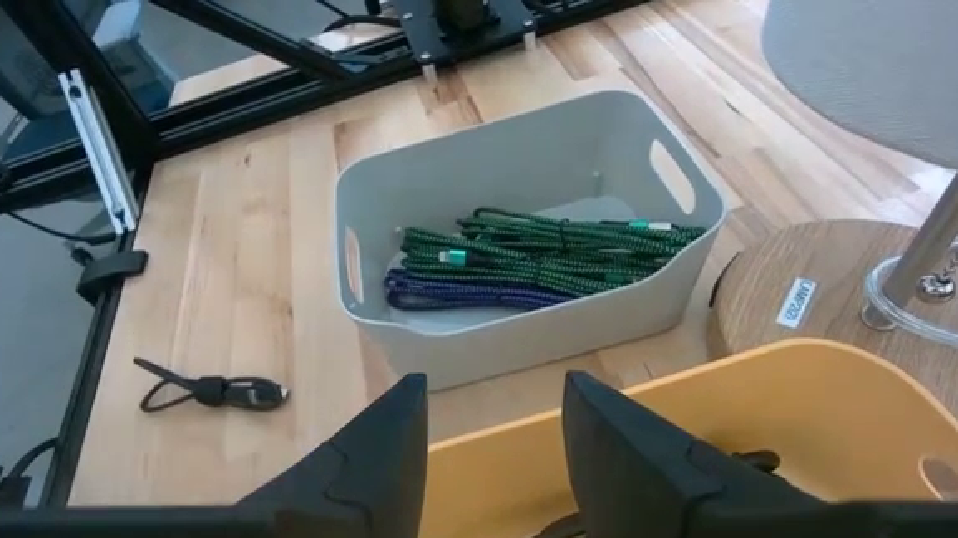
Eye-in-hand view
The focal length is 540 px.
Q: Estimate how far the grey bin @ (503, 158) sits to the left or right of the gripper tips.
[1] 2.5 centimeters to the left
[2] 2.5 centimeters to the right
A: [2]
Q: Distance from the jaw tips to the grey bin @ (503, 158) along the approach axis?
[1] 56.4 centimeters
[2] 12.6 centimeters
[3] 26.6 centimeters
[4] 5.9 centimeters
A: [3]
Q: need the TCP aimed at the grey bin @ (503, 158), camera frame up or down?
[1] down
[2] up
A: [2]
